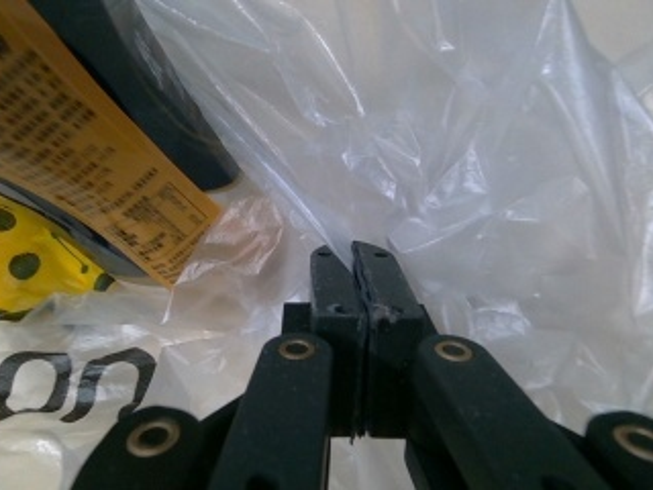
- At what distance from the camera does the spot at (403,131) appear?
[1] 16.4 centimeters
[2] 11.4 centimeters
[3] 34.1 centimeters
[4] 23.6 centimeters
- [1]
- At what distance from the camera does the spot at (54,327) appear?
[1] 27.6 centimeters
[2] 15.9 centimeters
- [2]
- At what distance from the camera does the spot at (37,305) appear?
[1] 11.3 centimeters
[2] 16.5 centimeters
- [2]
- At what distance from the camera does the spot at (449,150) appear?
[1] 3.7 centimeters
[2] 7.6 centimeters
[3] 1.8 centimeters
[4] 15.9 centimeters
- [4]
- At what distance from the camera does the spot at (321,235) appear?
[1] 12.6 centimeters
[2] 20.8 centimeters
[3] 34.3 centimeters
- [1]
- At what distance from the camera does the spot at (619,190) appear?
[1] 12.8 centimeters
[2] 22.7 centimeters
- [1]
